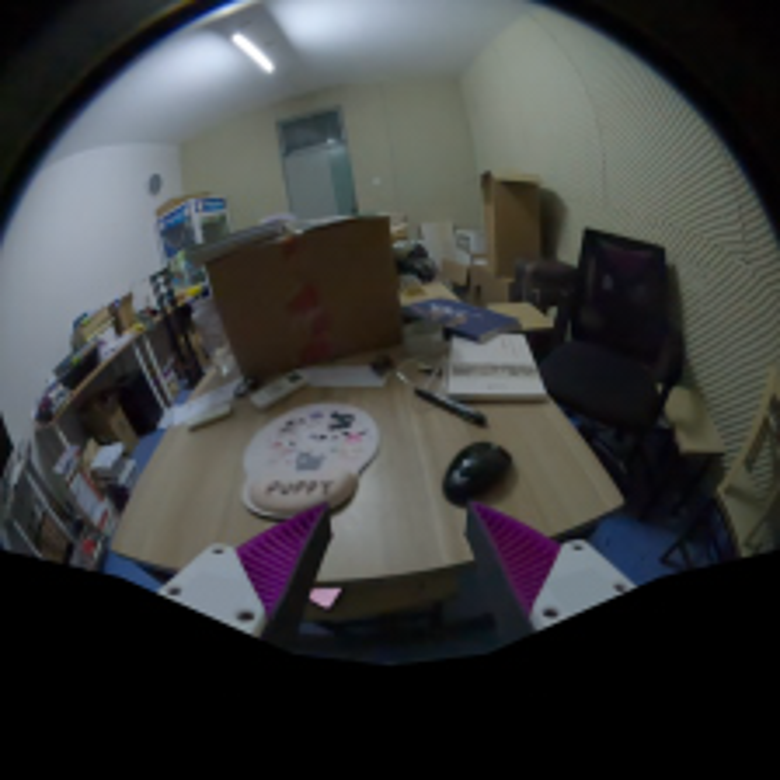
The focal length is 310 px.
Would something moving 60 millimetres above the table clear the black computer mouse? yes
